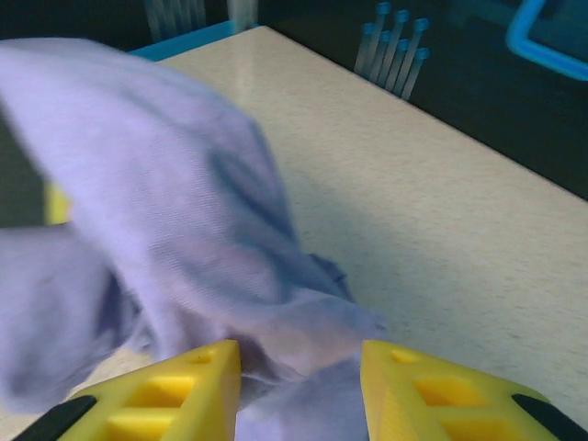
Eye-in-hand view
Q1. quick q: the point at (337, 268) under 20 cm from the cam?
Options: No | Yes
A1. No

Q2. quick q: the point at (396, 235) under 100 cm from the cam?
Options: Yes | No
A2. Yes

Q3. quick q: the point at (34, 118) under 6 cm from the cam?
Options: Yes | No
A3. No

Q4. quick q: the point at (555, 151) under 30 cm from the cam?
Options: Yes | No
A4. No

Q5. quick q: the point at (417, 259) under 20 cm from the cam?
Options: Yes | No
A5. No

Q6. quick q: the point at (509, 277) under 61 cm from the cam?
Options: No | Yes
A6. Yes

